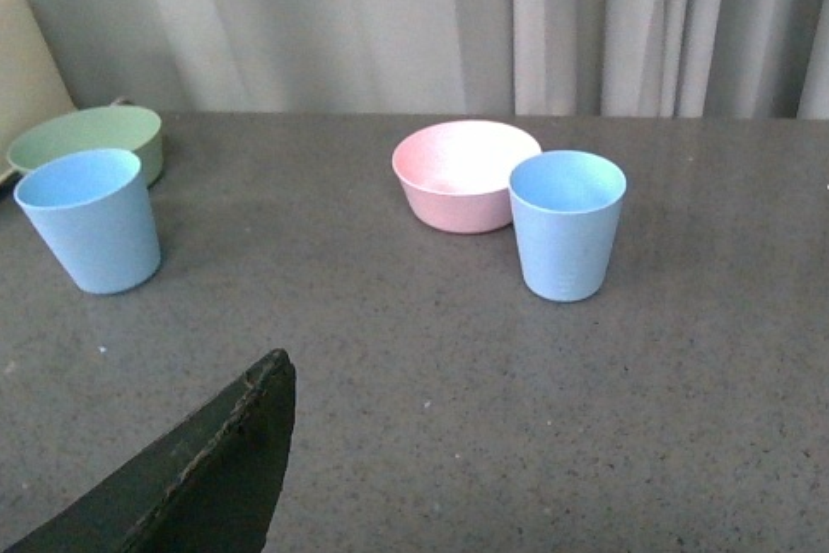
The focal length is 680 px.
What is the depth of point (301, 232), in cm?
53.7
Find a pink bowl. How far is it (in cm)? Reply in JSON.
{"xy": [454, 166], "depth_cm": 60.3}
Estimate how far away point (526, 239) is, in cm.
44.3
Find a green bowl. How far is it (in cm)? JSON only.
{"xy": [113, 127], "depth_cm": 63.6}
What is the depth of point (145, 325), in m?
0.45
